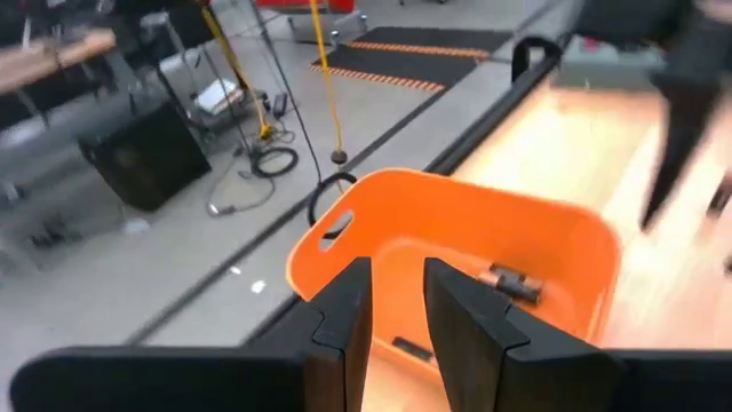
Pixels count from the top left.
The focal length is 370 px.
**Question:** camera to the spot at pixel x=133, y=198 distance pls
I need it in m. No need to be exact.
**Answer:** ~2.0 m

**Question:** How far off is the spot at pixel x=34, y=58 from the spot at pixel x=108, y=292? I need it in m. No need to be exact.
**Answer:** ~1.3 m

**Question:** Depth estimate for the spot at pixel x=355, y=164, please. I need it in m. No need to be exact.
**Answer:** ~2.0 m

**Question:** Check if the spot at pixel x=462, y=244 is closer to camera than the spot at pixel x=208, y=267. True or false?
**Answer:** true

**Question:** How far into the scene is the spot at pixel x=34, y=58, counting from the camera? I need it in m. No need to be exact.
**Answer:** ~2.0 m

**Question:** Depth estimate for the spot at pixel x=108, y=292, please. I need it in m. No need to be exact.
**Answer:** ~1.7 m

